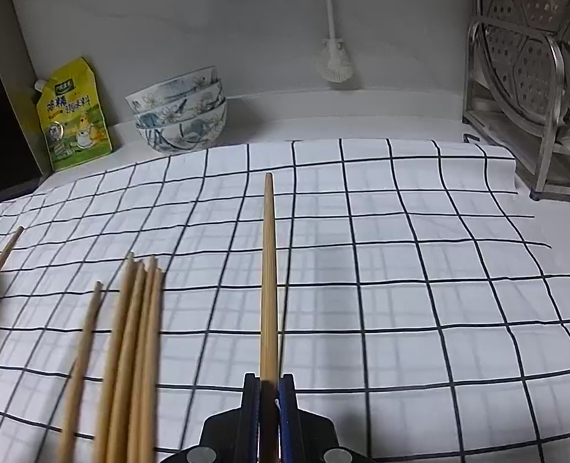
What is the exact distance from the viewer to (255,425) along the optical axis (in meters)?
0.08

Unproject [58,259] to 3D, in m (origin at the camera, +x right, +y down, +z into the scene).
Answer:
(-0.221, 0.018, 0.300)

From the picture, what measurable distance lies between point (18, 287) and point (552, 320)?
443 millimetres

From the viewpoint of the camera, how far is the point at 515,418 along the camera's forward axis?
0.455 feet

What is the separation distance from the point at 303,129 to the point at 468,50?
0.26 meters

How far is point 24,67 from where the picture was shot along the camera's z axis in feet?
1.44

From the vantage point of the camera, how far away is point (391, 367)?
0.580 ft

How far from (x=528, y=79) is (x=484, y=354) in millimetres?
302

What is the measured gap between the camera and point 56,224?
1.163 ft

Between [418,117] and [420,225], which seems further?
[418,117]

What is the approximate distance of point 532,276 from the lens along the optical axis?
0.21 meters

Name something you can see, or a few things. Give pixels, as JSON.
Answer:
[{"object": "metal rack", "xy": [556, 53]}]

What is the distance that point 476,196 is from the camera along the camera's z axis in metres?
0.30

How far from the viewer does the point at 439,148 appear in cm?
31.6

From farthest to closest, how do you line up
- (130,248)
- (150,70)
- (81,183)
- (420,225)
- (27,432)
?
1. (150,70)
2. (81,183)
3. (130,248)
4. (420,225)
5. (27,432)

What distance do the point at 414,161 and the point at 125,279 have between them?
0.27m

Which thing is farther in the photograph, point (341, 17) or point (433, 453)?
point (341, 17)

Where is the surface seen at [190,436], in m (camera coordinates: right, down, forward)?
(-0.048, 0.102, 0.155)
